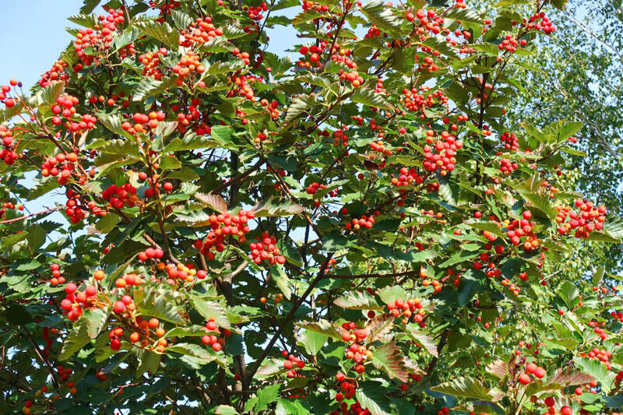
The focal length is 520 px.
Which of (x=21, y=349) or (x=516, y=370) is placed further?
(x=21, y=349)

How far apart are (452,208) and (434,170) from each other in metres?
0.54

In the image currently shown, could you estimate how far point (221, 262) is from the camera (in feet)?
12.5

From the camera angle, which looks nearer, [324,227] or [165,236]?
[165,236]

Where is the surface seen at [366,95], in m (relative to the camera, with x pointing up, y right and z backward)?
(0.77, 0.38, -3.58)

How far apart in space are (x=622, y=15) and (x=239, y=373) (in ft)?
68.6

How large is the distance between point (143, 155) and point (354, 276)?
2.05 m

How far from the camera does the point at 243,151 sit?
449 centimetres

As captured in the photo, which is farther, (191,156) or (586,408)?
(191,156)

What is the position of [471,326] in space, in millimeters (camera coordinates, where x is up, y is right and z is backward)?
(-998, 1340, -4348)

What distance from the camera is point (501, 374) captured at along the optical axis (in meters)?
2.92

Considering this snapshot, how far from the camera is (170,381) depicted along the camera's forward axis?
4.55 meters

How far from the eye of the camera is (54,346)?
454cm

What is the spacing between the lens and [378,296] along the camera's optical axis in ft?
13.6

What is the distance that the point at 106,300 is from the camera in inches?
99.3

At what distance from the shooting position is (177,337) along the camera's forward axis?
10.1ft

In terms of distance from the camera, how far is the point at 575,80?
1877cm

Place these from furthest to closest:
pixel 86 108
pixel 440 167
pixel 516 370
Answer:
pixel 86 108 → pixel 440 167 → pixel 516 370

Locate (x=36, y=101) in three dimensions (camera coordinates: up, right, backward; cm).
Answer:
(66, -170, -321)

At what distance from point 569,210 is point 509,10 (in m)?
1.77

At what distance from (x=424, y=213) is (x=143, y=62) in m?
2.71

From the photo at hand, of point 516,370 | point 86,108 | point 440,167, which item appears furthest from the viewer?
point 86,108

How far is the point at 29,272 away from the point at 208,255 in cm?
169
